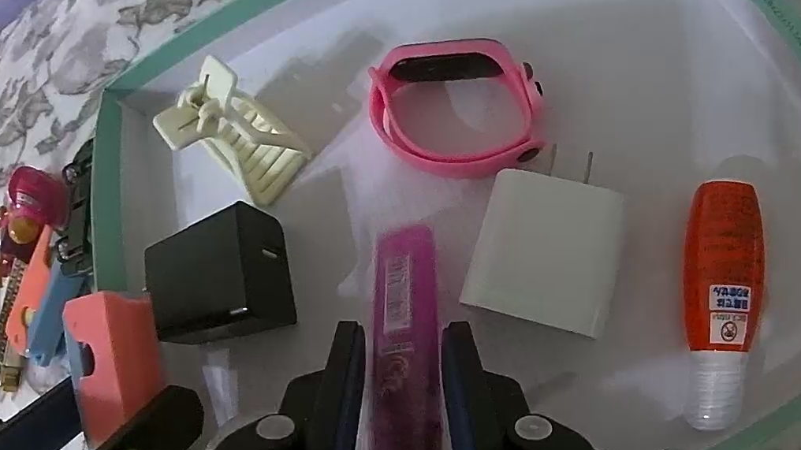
> For someone being photographed and looking back at this camera, is the orange bottle at x=723, y=273 on their right or left?
Left
> Which way, left or right in the camera's view, would the pink wristband move if kicked on the side turned away from the orange bottle at x=723, y=273?
Right
